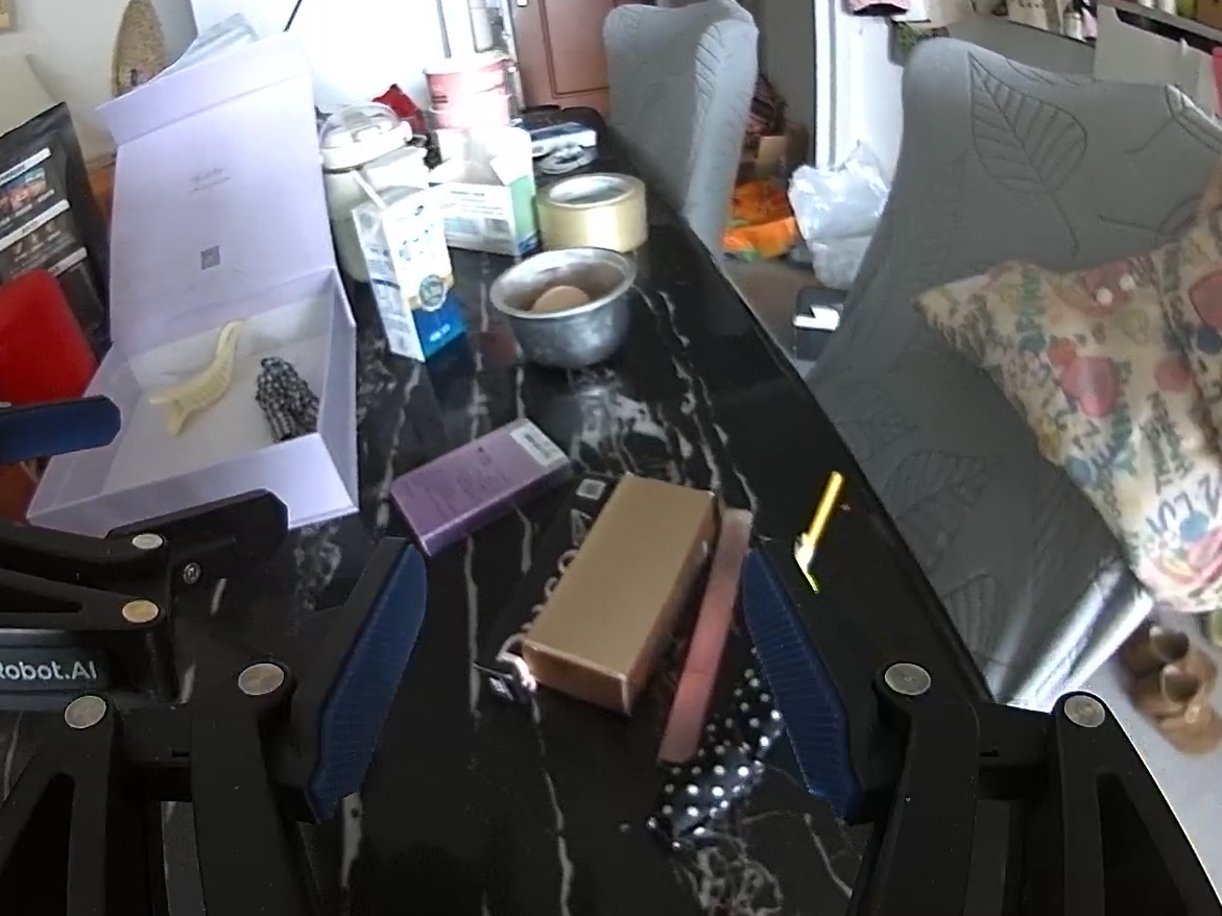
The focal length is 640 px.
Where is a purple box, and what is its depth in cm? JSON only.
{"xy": [479, 487], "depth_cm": 33.3}
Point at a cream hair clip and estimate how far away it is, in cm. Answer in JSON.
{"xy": [202, 377], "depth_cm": 44.7}
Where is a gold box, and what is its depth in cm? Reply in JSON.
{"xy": [625, 592], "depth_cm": 24.5}
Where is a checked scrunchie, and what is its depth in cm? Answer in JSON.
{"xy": [286, 399], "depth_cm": 41.4}
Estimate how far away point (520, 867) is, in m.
0.19
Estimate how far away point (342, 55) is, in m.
0.98
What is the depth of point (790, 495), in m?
0.32
